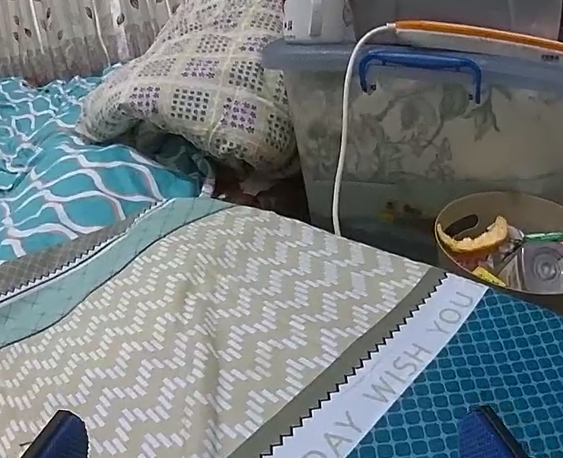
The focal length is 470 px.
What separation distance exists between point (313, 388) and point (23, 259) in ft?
1.35

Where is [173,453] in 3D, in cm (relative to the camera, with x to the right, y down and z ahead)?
(-7.4, 15.1, 28.3)

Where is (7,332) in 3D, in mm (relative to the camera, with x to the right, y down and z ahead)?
(-298, 104, 435)

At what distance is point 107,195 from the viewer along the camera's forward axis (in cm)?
69.3

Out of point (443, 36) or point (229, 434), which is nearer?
point (229, 434)

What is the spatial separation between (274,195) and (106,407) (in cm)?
48.4

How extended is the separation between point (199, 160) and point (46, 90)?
1.14 meters

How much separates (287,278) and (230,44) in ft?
1.50

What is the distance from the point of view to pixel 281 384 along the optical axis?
1.083 ft

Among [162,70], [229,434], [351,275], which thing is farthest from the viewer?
[162,70]

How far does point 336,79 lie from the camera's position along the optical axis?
0.59 meters

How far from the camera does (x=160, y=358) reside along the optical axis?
373mm

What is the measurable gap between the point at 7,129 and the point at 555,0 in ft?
4.79

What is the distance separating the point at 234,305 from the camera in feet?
1.39

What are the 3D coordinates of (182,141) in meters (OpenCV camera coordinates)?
(-0.178, -0.161, 0.830)

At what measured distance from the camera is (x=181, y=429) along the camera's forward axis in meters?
0.30

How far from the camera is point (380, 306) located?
0.40 metres

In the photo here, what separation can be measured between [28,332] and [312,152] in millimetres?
458

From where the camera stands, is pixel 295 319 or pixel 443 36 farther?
pixel 443 36

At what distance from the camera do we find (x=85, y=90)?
1.41 meters

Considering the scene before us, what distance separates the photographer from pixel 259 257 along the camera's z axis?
0.49 meters

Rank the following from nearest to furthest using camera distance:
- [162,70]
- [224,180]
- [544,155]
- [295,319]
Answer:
[295,319], [544,155], [162,70], [224,180]
